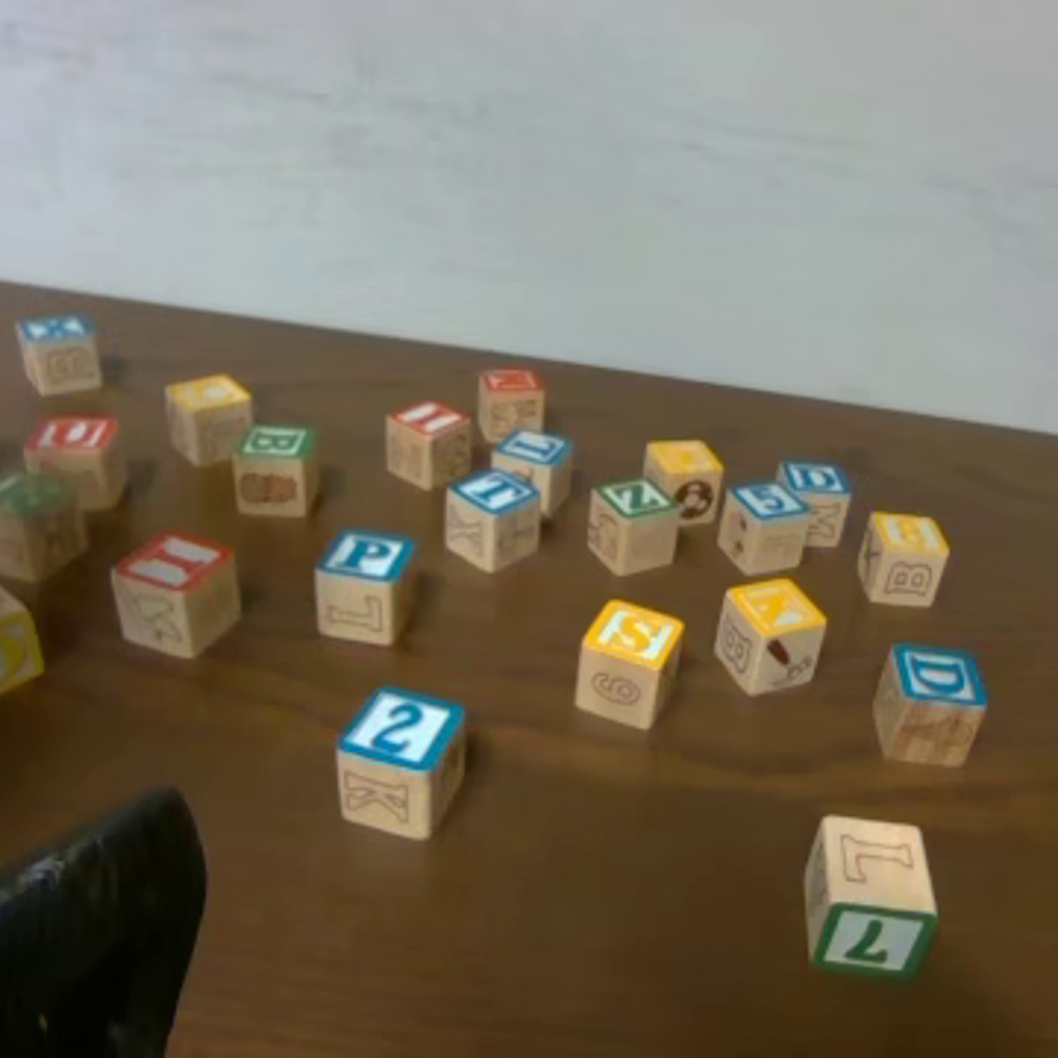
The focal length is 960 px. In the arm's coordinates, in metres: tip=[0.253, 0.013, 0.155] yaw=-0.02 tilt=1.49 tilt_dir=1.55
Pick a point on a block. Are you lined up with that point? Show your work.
Block: pixel (404, 736)
Spot straight below the gripper: below the image
Gap right in the image ≈ -0.069 m
Gap up in the image ≈ 0.150 m
Image right, in the arm's axes = (cos(yaw), sin(yaw)) = (cos(-0.02), sin(-0.02)) = (1.000, -0.020)
Image up, in the arm's axes = (-sin(yaw), cos(yaw)) = (0.020, 1.000)
Move = gap right * image right + gap up * image up = -0.069 * (1.000, -0.020) + 0.150 * (0.020, 1.000) = (-0.066, 0.151) m
New position = tip + move = (0.253, 0.013) + (-0.066, 0.151) = (0.187, 0.164) m
Length of the move = sqrt((-0.066)^2 + 0.151^2) = 0.165 m
Lined up (within 0.02 m)? 0.165 >= 0.02, so no
